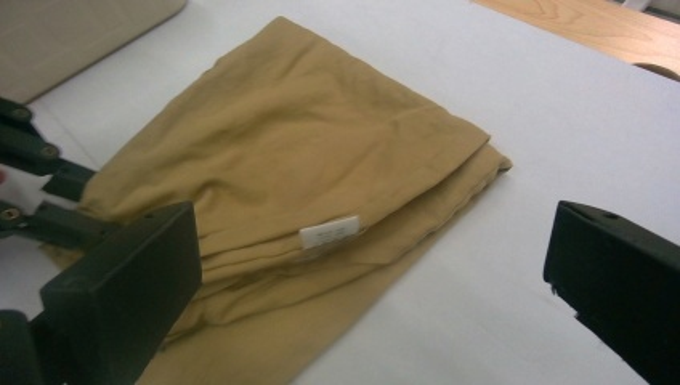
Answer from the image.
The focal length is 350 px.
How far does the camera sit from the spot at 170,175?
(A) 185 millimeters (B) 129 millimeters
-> A
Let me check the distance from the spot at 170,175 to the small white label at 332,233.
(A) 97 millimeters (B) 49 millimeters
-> A
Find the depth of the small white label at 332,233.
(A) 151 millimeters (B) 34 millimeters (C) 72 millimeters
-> A
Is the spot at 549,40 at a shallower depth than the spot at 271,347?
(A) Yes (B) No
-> B
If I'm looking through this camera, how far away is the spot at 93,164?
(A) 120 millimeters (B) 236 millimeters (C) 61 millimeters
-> B
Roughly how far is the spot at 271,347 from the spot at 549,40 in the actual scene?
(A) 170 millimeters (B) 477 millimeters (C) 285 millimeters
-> C
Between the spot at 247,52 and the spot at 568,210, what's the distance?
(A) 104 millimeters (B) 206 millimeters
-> B
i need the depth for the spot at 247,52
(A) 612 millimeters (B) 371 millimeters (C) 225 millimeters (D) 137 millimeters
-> C
